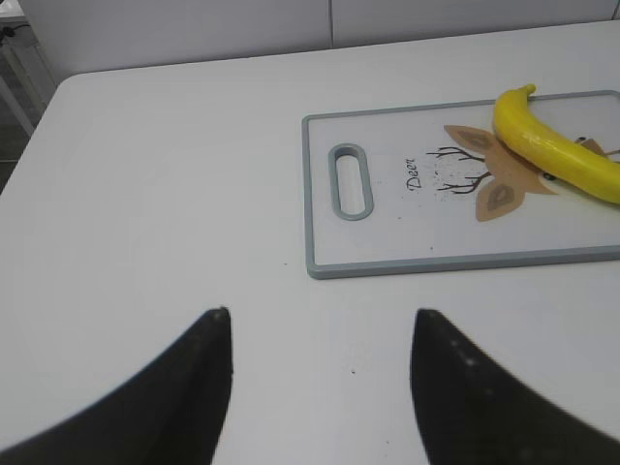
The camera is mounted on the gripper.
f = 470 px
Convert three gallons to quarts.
12 quarts
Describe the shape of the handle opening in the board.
The handle opening is a long rectangle with rounded ends.
What is the depth value of the board at 387,266 (inches)? Leave out the unit.
16.2
For the log: distance between pixel 46,146 and the board at 387,266 (inches)? Leave out the unit.
17.1
Tell me the distance between the camera and the banana at 552,156. (Unit: inches) Leave out the unit.
17.6
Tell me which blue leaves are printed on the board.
The leaf shapes printed on the board are brown, not blue.
Identify whichever of pixel 46,146 and pixel 262,225 lies farther from the camera.
pixel 46,146
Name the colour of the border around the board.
The border around the board is grey.
